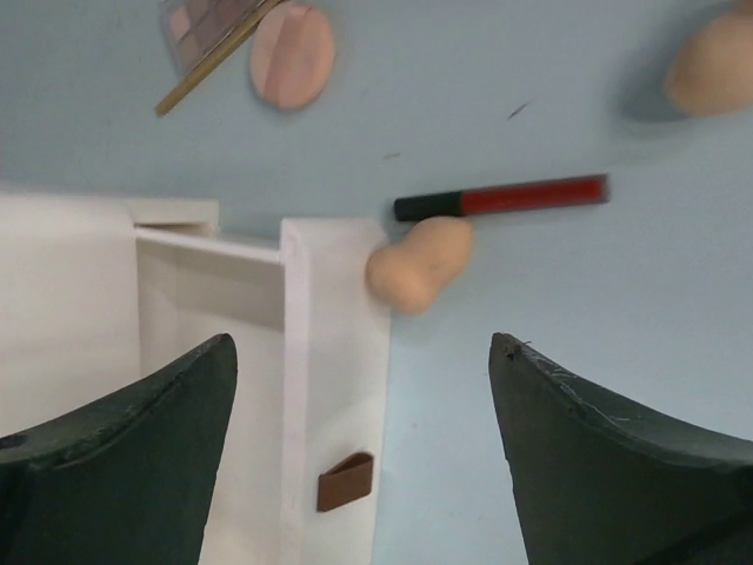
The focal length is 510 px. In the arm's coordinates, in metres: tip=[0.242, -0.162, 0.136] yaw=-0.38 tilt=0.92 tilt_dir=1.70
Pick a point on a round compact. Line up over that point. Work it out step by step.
Round compact: pixel (293, 52)
Where the gripper would land: (498, 294)
Offset right in the image: about -0.117 m
Offset up in the image: about 0.133 m
Image right, in the arm's axes = (cos(yaw), sin(yaw)) = (cos(-0.38), sin(-0.38)) = (0.929, -0.371)
Image up, in the arm's axes = (-sin(yaw), cos(yaw)) = (0.371, 0.929)
Move = offset right * image right + offset up * image up = -0.117 * (0.929, -0.371) + 0.133 * (0.371, 0.929) = (-0.059, 0.167) m
New position = tip + move = (0.242, -0.162) + (-0.059, 0.167) = (0.183, 0.005) m
Length of the move = sqrt((-0.059)^2 + 0.167^2) = 0.177 m
Lined up before moving (within 0.02 m)? 0.177 >= 0.02, so no
